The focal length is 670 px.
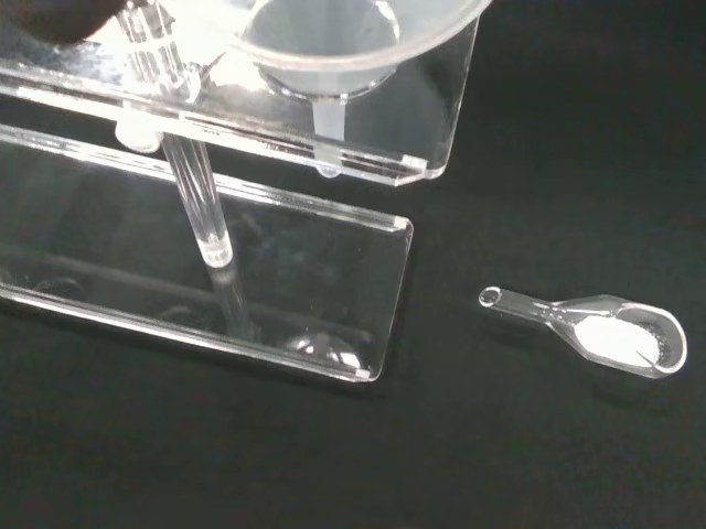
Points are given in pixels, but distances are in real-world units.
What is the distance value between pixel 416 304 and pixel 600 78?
0.651 ft

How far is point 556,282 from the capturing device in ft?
1.214

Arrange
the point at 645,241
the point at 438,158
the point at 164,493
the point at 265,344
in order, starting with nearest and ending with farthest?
the point at 438,158 < the point at 164,493 < the point at 265,344 < the point at 645,241

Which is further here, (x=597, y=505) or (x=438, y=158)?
(x=597, y=505)

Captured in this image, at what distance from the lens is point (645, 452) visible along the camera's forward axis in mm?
336

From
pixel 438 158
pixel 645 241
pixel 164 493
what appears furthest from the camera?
pixel 645 241

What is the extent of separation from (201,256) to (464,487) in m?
0.179

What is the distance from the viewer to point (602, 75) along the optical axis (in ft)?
1.415

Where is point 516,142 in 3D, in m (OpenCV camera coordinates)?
(0.097, -0.074, 0.406)

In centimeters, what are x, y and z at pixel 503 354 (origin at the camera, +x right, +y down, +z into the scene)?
(7.7, 4.6, 35.2)

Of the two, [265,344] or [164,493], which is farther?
[265,344]

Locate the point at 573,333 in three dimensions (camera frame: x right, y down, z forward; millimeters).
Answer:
(113, 36, 354)

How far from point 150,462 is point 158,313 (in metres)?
0.074

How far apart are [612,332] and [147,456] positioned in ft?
0.791

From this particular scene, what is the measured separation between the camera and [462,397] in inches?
13.43

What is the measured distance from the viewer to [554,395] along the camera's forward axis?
344 mm

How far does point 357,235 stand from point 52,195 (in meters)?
0.169

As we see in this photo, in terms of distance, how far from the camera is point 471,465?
12.91 inches

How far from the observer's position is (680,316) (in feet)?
1.202

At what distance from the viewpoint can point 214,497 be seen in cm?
31.5

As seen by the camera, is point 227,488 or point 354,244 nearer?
point 227,488

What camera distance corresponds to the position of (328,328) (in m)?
0.350

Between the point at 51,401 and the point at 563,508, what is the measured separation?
250mm
